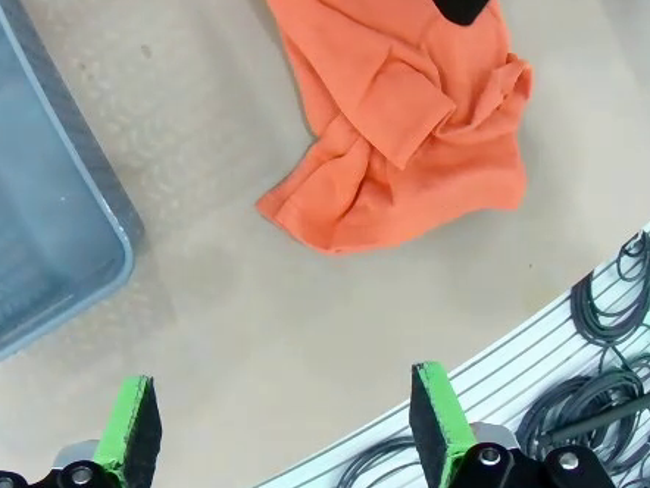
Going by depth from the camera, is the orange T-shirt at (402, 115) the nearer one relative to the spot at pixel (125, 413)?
No

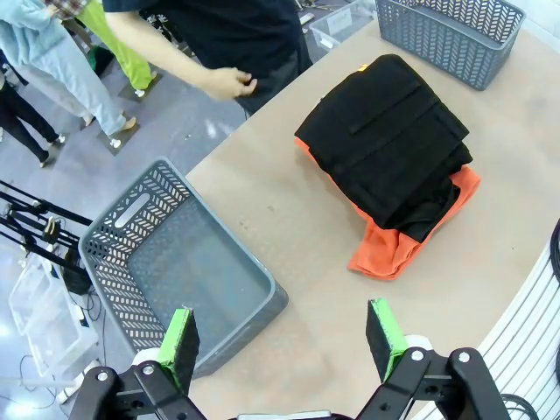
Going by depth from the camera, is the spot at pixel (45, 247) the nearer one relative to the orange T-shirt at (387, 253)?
No

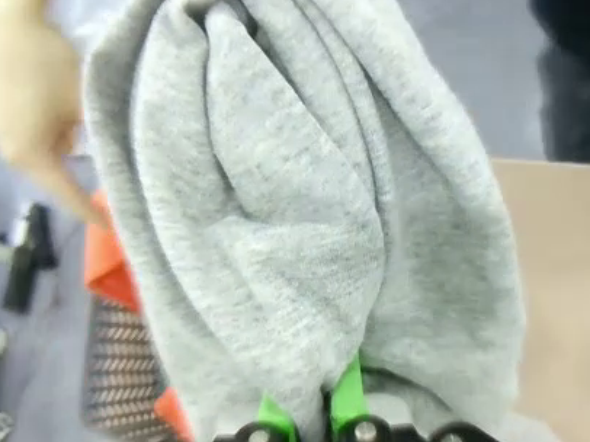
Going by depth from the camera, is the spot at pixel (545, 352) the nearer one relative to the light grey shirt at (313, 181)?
No

